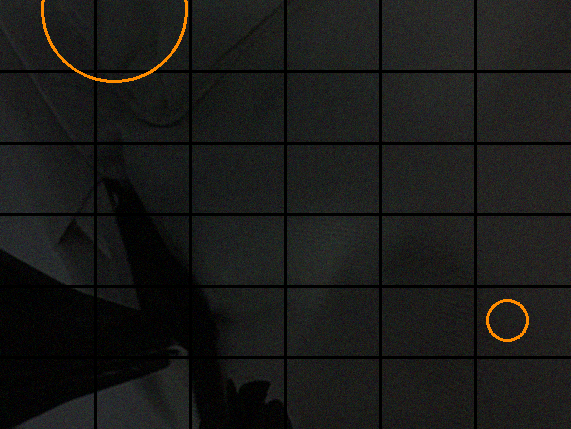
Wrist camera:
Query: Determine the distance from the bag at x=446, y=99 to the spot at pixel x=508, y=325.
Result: Approx. 2.6 inches
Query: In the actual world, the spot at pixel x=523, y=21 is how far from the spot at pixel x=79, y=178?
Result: Approx. 6.2 inches
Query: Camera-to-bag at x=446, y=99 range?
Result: Approx. 5.3 inches
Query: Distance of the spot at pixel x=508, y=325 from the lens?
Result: Approx. 5.2 inches
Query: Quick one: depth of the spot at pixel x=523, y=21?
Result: Approx. 4.8 inches
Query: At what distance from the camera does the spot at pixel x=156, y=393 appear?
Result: Approx. 6.7 inches
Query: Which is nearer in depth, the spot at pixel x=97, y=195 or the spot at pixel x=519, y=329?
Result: The spot at pixel x=519, y=329
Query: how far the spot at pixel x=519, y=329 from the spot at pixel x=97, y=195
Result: Approx. 5.7 inches
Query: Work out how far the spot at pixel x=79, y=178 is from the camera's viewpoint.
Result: Approx. 7.1 inches
